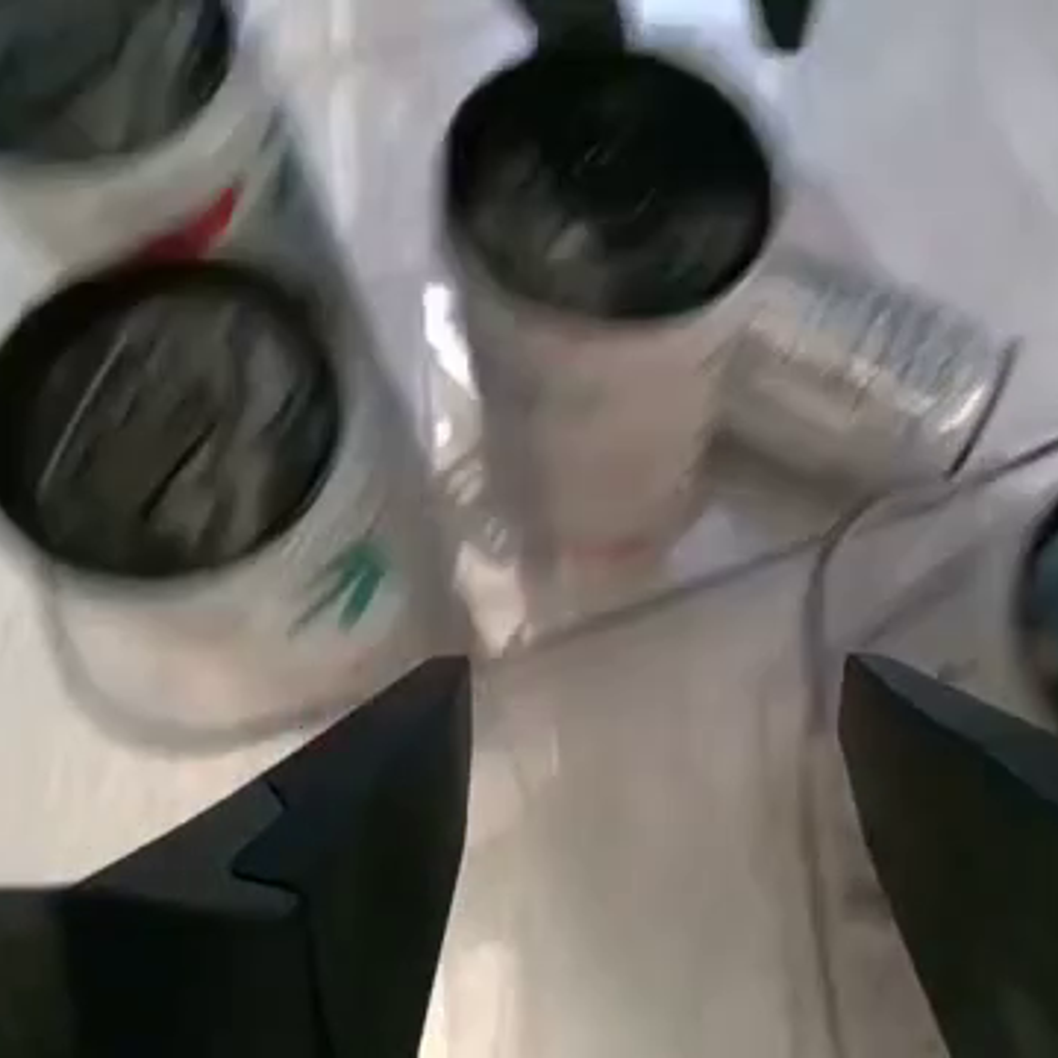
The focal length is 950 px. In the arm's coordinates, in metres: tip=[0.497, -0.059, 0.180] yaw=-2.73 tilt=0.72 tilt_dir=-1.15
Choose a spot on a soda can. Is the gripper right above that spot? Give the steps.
Soda can: at (192, 486)
Spot straight below the gripper: (611, 814)
Offset right in the image ≈ -0.068 m
Offset up in the image ≈ 0.034 m
Image right, in the arm's axes = (cos(yaw), sin(yaw)) = (cos(-2.73), sin(-2.73)) = (-0.916, -0.400)
Image up, in the arm's axes = (-sin(yaw), cos(yaw)) = (0.400, -0.916)
Move = offset right · image right + offset up · image up = -0.068 · (-0.916, -0.400) + 0.034 · (0.400, -0.916) = (0.076, -0.004) m
Target = tip + move = (0.497, -0.059) + (0.076, -0.004) = (0.573, -0.063) m
Distance to move = √(0.076² + (-0.004)²) = 0.076 m
Lined up (within 0.02 m)? 0.076 ≥ 0.02, so no
